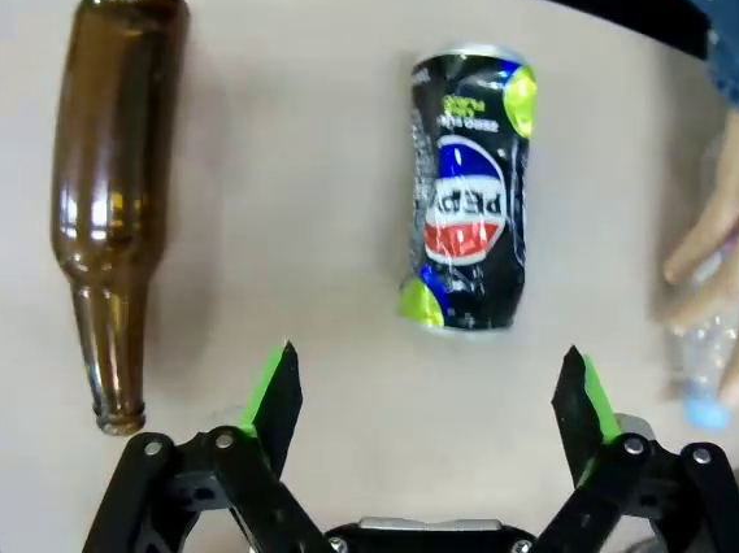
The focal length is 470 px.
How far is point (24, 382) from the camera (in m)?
0.210
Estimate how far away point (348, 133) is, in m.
0.215
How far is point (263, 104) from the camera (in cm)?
20.8
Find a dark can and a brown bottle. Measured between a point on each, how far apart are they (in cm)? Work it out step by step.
Dark can: pixel (473, 190), depth: about 17.6 cm
Brown bottle: pixel (113, 177), depth: about 15.9 cm
Gap across the image: about 13.8 cm
Depth gap = 17.6 - 15.9 = 1.7 cm
Total distance = sqrt(gap across the image^2 + depth gap^2) = sqrt(13.8^2 + 1.7^2) = 13.9 cm
